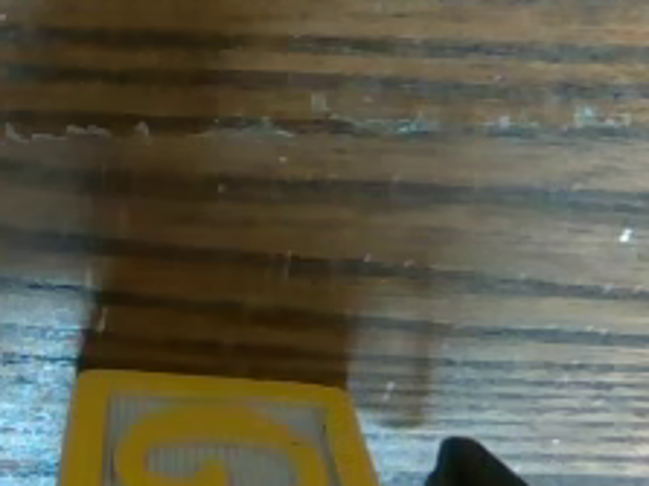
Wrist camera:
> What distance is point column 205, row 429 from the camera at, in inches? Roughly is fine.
about 4 in
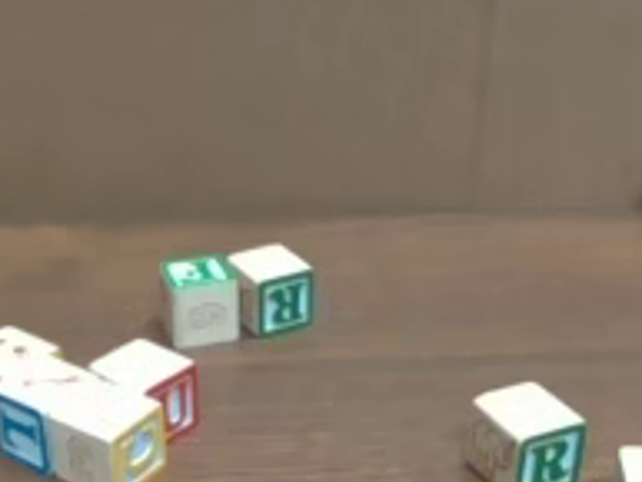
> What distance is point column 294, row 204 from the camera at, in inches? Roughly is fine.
about 25 in
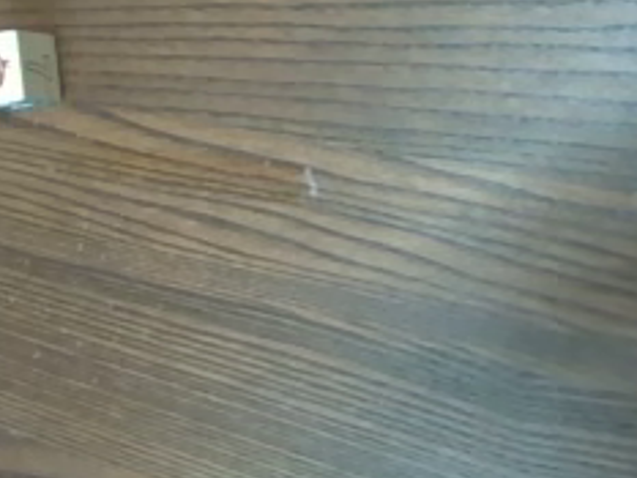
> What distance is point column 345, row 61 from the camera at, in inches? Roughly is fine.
about 14 in
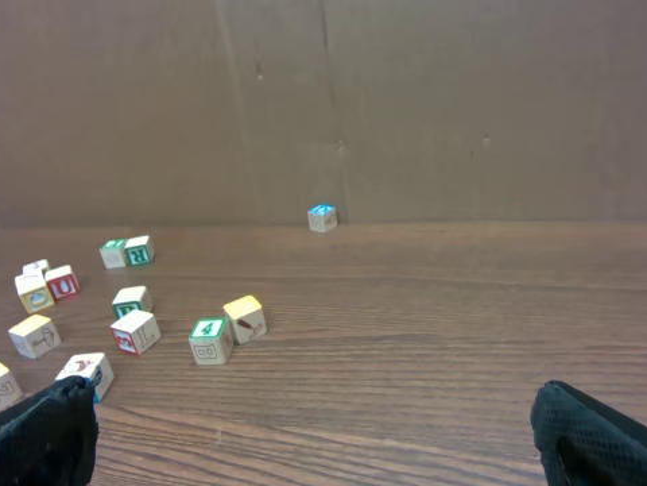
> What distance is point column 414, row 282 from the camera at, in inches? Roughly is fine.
about 19 in
